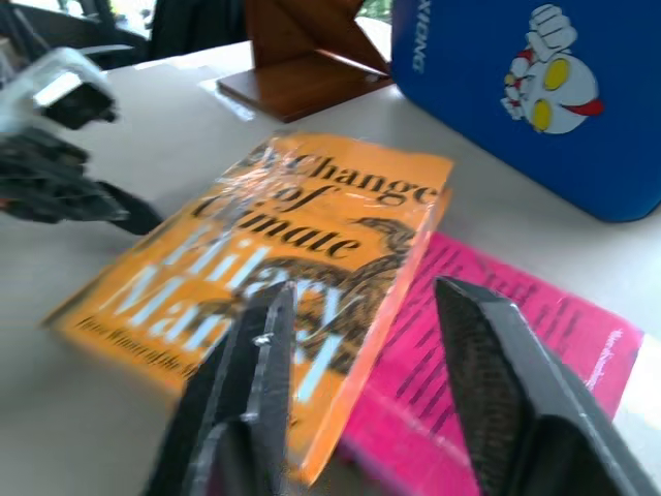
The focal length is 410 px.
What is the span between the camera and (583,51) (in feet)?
0.844

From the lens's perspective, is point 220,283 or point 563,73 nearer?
point 220,283

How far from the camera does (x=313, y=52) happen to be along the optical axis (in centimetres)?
55.5

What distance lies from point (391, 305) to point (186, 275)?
98mm

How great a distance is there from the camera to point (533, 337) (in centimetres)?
6.8

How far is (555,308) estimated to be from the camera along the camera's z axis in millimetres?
203

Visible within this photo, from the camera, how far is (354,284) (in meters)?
0.182

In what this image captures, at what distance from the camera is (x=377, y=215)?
0.216 meters

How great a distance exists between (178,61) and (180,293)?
48.7cm

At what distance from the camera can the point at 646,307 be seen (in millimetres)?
229

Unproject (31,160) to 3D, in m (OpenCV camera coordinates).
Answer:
(-0.153, -0.045, 0.209)

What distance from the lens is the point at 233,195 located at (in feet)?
0.778

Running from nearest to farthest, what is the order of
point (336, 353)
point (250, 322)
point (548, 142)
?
1. point (250, 322)
2. point (336, 353)
3. point (548, 142)

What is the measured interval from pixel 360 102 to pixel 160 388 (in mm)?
383

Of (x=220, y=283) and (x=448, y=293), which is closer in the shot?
(x=448, y=293)

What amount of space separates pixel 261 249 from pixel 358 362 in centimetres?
7.8

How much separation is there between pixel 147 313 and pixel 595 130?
29.7 centimetres

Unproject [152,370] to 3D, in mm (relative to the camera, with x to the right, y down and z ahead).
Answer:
(-69, 49, 161)

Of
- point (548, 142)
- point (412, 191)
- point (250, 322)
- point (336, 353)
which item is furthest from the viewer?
point (548, 142)

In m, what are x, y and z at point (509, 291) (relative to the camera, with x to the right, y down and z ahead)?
(0.097, 0.023, 0.213)

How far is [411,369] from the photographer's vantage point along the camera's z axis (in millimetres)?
173

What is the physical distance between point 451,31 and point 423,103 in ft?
0.275

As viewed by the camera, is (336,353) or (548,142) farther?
(548,142)
